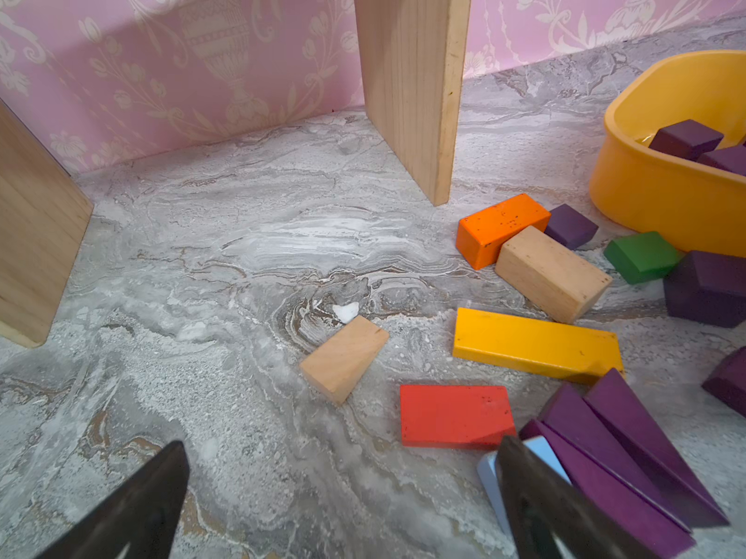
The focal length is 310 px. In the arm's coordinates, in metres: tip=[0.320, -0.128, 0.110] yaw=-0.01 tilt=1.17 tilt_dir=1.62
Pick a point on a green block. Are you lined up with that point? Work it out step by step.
Green block: pixel (643, 257)
Where the gripper would land, going straight down: (368, 498)
Gap right in the image ≈ 0.196 m
Gap up in the image ≈ 0.123 m
Image right, in the arm's axes = (cos(yaw), sin(yaw)) = (cos(-0.01), sin(-0.01)) = (1.000, -0.010)
Image up, in the arm's axes = (-sin(yaw), cos(yaw)) = (0.010, 1.000)
Move = gap right * image right + gap up * image up = 0.196 * (1.000, -0.010) + 0.123 * (0.010, 1.000) = (0.197, 0.121) m
Goal = tip + move = (0.320, -0.128) + (0.197, 0.121) = (0.517, -0.007) m
Length of the move = sqrt(0.197^2 + 0.121^2) = 0.231 m
Lined up (within 0.02 m)? 0.231 >= 0.02, so no
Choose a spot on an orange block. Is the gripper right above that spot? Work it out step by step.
Orange block: pixel (487, 228)
Where the gripper would land, going straight down: (368, 498)
Gap right in the image ≈ 0.099 m
Gap up in the image ≈ 0.152 m
Image right, in the arm's axes = (cos(yaw), sin(yaw)) = (cos(-0.01), sin(-0.01)) = (1.000, -0.010)
Image up, in the arm's axes = (-sin(yaw), cos(yaw)) = (0.010, 1.000)
Move = gap right * image right + gap up * image up = 0.099 * (1.000, -0.010) + 0.152 * (0.010, 1.000) = (0.101, 0.151) m
Goal = tip + move = (0.320, -0.128) + (0.101, 0.151) = (0.421, 0.023) m
Length of the move = sqrt(0.101^2 + 0.151^2) = 0.182 m
Lined up (within 0.02 m)? 0.182 >= 0.02, so no
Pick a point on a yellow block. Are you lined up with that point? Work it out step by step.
Yellow block: pixel (565, 352)
Where the gripper would land, going straight down: (368, 498)
Gap right in the image ≈ 0.122 m
Gap up in the image ≈ 0.063 m
Image right, in the arm's axes = (cos(yaw), sin(yaw)) = (cos(-0.01), sin(-0.01)) = (1.000, -0.010)
Image up, in the arm's axes = (-sin(yaw), cos(yaw)) = (0.010, 1.000)
Move = gap right * image right + gap up * image up = 0.122 * (1.000, -0.010) + 0.063 * (0.010, 1.000) = (0.123, 0.062) m
Goal = tip + move = (0.320, -0.128) + (0.123, 0.062) = (0.443, -0.066) m
Length of the move = sqrt(0.123^2 + 0.062^2) = 0.138 m
Lined up (within 0.02 m)? 0.138 >= 0.02, so no
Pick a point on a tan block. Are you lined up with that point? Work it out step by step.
Tan block: pixel (543, 270)
Where the gripper would land, going straight down: (368, 498)
Gap right in the image ≈ 0.123 m
Gap up in the image ≈ 0.110 m
Image right, in the arm's axes = (cos(yaw), sin(yaw)) = (cos(-0.01), sin(-0.01)) = (1.000, -0.010)
Image up, in the arm's axes = (-sin(yaw), cos(yaw)) = (0.010, 1.000)
Move = gap right * image right + gap up * image up = 0.123 * (1.000, -0.010) + 0.110 * (0.010, 1.000) = (0.124, 0.109) m
Goal = tip + move = (0.320, -0.128) + (0.124, 0.109) = (0.444, -0.019) m
Length of the move = sqrt(0.124^2 + 0.109^2) = 0.165 m
Lined up (within 0.02 m)? 0.165 >= 0.02, so no
